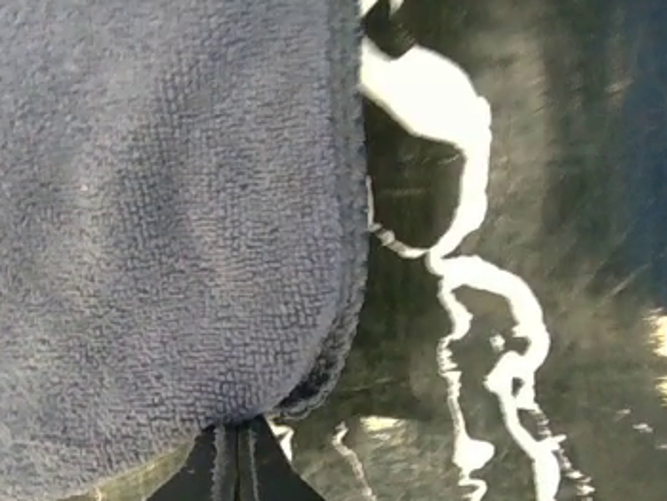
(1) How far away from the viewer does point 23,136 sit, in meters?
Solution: 0.125 m
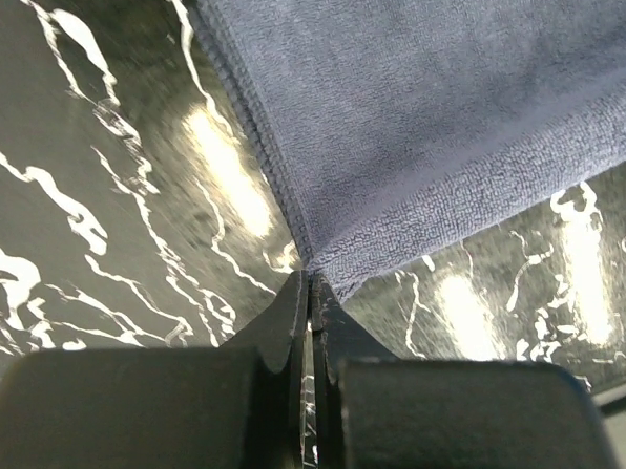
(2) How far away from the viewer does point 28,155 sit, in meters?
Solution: 0.194 m
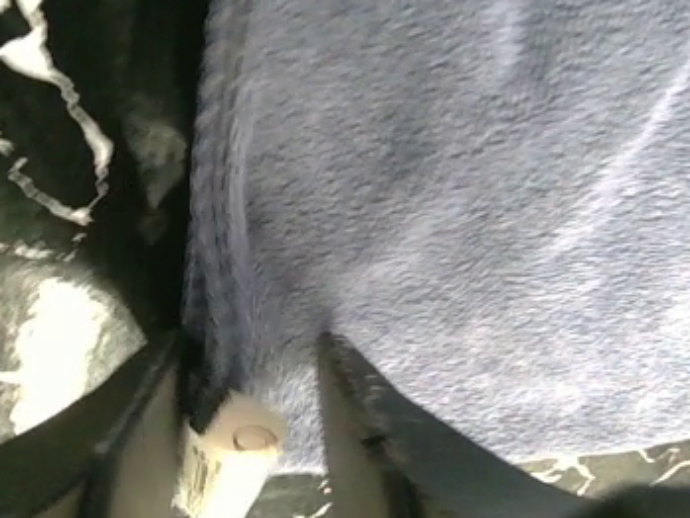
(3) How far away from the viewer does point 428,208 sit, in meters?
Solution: 0.134 m
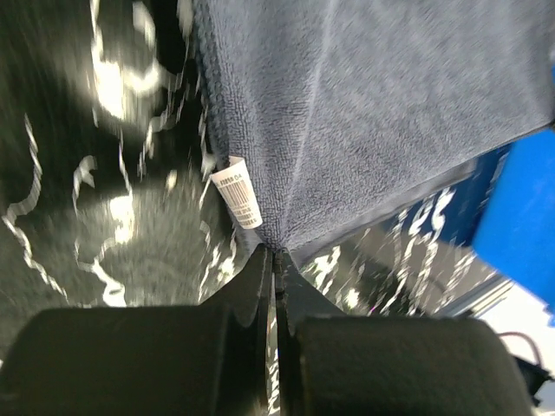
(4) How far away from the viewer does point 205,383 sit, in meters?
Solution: 0.032 m
